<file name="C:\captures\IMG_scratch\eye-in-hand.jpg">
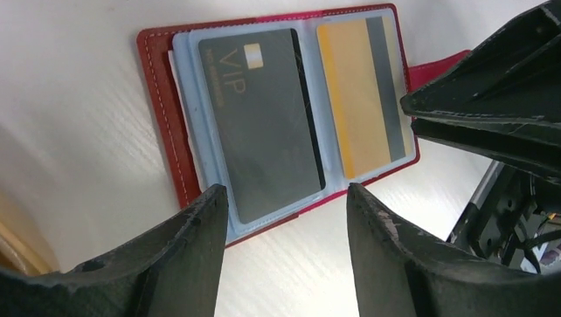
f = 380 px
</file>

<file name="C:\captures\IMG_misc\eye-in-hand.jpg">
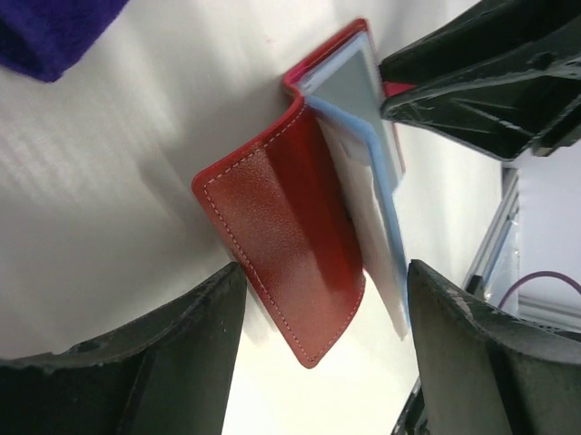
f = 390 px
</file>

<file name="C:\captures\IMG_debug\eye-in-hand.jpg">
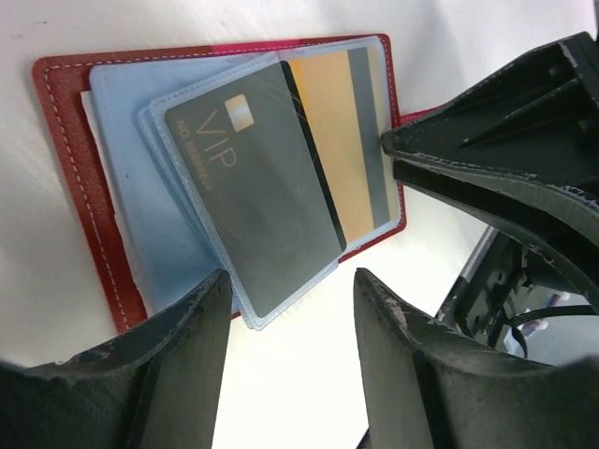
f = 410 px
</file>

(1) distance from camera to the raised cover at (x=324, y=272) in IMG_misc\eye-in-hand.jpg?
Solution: Roughly 16.4 centimeters.
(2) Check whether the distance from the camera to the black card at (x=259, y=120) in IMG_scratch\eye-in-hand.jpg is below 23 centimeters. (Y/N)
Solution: Y
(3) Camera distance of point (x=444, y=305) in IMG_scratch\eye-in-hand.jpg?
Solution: Approximately 5.5 centimeters.
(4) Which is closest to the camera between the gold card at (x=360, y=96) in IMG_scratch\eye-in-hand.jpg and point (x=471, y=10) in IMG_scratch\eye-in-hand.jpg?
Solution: Should be the gold card at (x=360, y=96) in IMG_scratch\eye-in-hand.jpg.
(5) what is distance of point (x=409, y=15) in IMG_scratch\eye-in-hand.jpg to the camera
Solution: 24.0 centimeters, roughly.
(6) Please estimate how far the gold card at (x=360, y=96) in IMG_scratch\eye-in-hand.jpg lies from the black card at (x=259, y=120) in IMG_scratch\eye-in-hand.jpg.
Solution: The distance is about 6.4 centimeters.
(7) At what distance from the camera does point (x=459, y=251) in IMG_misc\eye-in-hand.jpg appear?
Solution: About 39.0 centimeters.
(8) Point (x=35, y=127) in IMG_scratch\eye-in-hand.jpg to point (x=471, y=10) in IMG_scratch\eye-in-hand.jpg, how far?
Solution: About 28.9 centimeters, straight-line.
